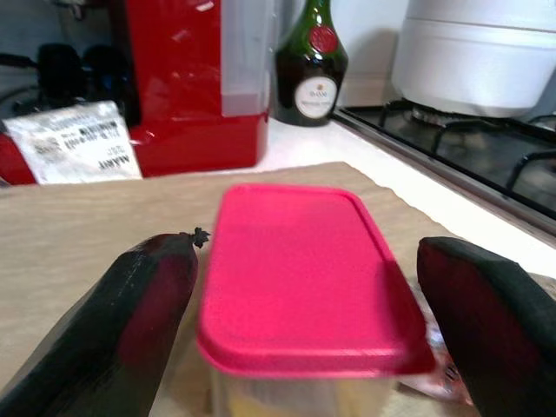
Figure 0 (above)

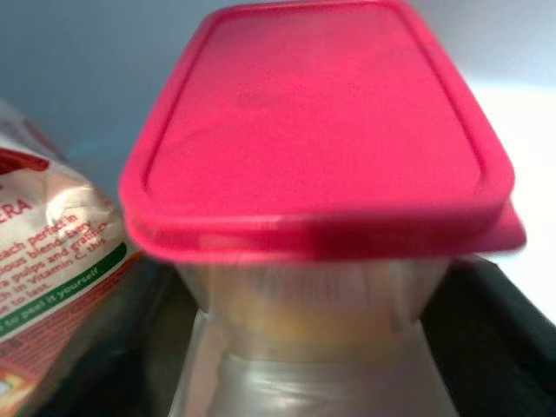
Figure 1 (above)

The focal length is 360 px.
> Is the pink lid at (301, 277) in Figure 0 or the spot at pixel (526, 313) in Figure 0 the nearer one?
spot at pixel (526, 313) in Figure 0
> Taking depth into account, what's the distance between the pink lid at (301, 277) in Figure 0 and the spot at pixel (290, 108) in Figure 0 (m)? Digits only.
0.380
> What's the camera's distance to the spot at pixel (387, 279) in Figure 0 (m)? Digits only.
0.110
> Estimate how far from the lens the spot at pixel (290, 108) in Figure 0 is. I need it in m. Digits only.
0.457
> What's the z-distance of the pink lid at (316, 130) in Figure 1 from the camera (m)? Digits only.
0.058
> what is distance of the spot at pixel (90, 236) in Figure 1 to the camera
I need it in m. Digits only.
0.086
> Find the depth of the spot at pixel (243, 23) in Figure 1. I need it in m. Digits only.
0.086
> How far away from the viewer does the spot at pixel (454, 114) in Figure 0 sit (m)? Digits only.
0.431
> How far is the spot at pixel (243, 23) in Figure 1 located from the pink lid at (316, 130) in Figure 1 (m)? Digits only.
0.046
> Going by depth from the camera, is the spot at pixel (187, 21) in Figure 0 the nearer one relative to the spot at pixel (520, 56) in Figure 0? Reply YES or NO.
YES
